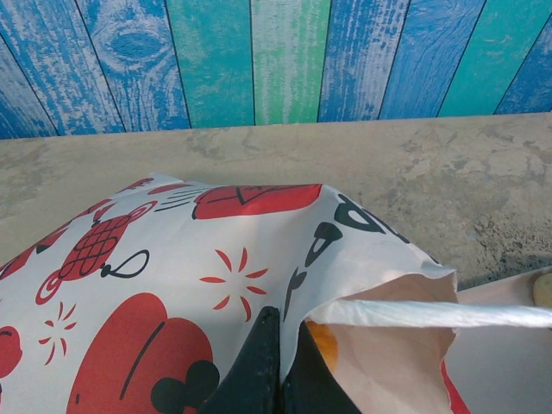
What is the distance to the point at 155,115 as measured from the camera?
477mm

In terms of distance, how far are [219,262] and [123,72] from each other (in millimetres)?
382

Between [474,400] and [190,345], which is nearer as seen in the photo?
[190,345]

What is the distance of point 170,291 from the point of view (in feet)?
0.472

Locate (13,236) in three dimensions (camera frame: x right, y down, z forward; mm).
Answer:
(-287, 32, 361)

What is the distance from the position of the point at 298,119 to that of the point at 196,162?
6.72 inches

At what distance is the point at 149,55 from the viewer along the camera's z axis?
0.416 m

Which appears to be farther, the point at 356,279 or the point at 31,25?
the point at 31,25

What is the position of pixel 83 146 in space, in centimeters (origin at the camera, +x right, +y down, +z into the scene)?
(-26.3, -8.3, 45.2)

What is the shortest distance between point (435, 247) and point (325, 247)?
0.291 m

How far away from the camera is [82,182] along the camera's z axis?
0.412 m

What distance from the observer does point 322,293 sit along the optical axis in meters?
0.096

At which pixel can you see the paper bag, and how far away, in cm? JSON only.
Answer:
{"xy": [173, 276], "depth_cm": 14.8}

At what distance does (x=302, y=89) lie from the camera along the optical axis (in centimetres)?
46.9

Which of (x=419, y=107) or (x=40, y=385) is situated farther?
(x=419, y=107)

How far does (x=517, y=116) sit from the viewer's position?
1.675 ft

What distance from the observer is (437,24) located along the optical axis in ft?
1.375

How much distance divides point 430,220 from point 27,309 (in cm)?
37.2
